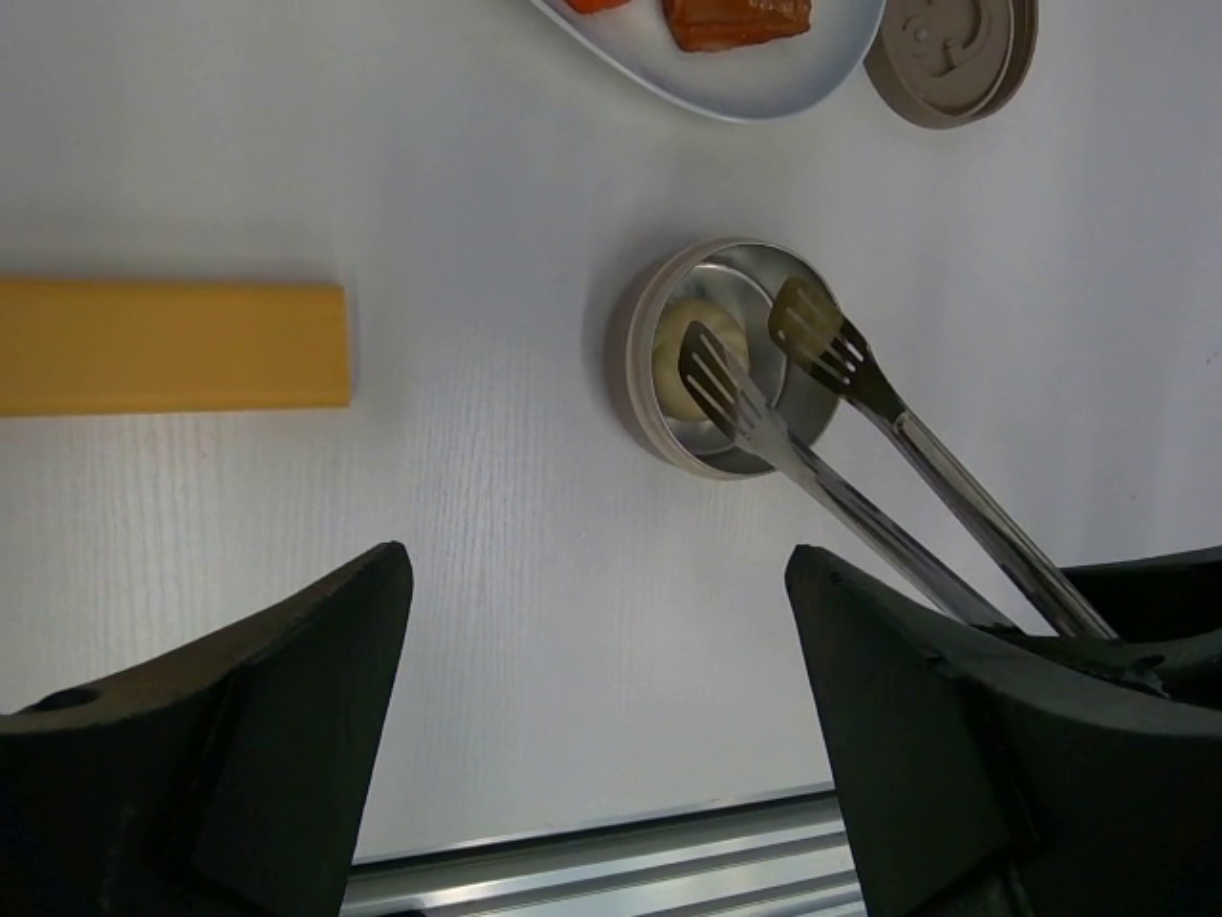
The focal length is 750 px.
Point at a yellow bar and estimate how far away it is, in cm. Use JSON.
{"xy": [86, 344], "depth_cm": 27.2}
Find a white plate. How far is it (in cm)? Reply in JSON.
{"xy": [783, 77], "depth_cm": 37.2}
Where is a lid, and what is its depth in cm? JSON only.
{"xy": [948, 62], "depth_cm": 42.4}
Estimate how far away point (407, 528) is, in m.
0.350
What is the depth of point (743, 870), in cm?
45.6
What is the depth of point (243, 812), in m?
0.081
